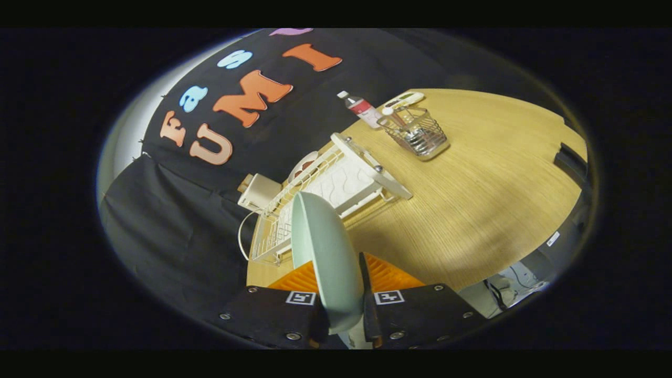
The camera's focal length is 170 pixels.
Give me the depth of the spot at pixel 286,289. No need to be exact.
0.08 meters
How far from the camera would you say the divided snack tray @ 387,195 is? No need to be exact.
divided snack tray not found
Give an estimate of the distance between the spot at pixel 342,82 and the wooden table @ 483,189. No need to be exact.
0.70 meters
